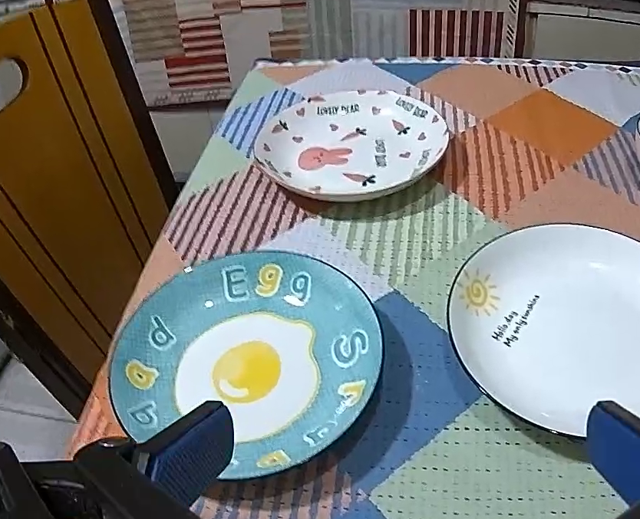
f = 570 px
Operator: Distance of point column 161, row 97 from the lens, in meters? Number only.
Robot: 1.665
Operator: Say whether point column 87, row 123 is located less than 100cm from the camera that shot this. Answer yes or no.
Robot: yes
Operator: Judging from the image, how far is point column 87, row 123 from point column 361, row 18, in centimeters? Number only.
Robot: 94.5
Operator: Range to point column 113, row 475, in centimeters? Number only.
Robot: 8.6
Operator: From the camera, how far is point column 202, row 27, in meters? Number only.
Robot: 1.491
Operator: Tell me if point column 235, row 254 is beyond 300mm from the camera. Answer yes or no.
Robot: yes
